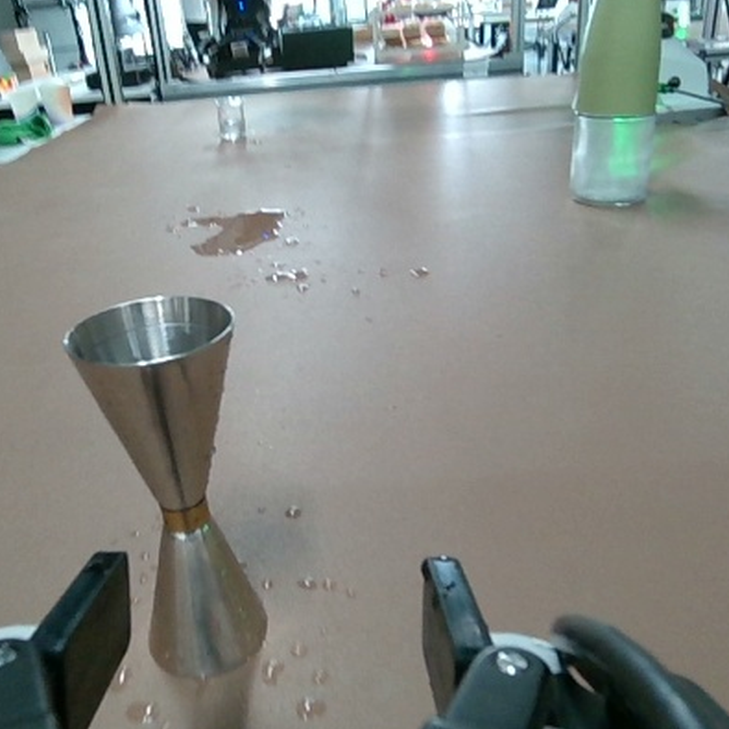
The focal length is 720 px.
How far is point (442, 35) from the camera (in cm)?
251.7
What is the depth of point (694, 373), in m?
0.387
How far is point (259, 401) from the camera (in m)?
0.394
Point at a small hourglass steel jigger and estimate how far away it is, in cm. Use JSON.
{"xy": [172, 489], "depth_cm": 21.7}
